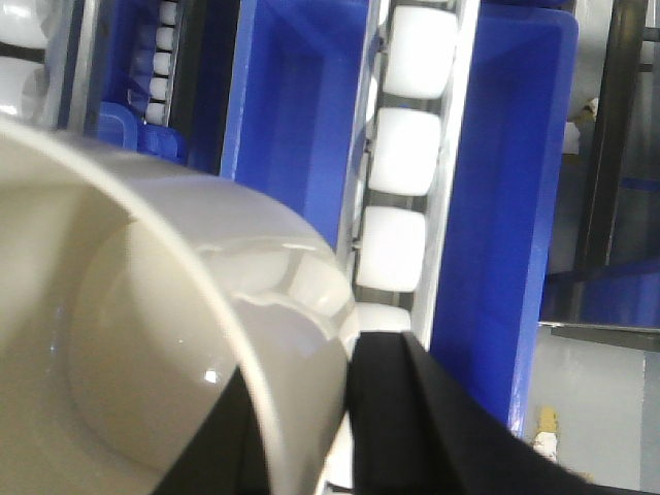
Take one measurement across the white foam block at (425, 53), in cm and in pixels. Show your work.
Actual size: about 2.4 cm
Edges: (390, 48), (453, 57)
Apparent size = sqrt((453 - 390)^2 + (57 - 48)^2) = 64 px
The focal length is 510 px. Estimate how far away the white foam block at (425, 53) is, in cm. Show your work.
Depth = focal length * actual size / apparent size = 510 * 2.4 / 64 = 19.1 cm
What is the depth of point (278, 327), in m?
0.09
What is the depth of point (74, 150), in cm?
8.4
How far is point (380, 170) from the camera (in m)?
0.20
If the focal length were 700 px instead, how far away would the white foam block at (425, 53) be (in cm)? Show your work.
Depth = focal length * actual size / apparent size = 700 * 2.4 / 64 = 26.2 cm
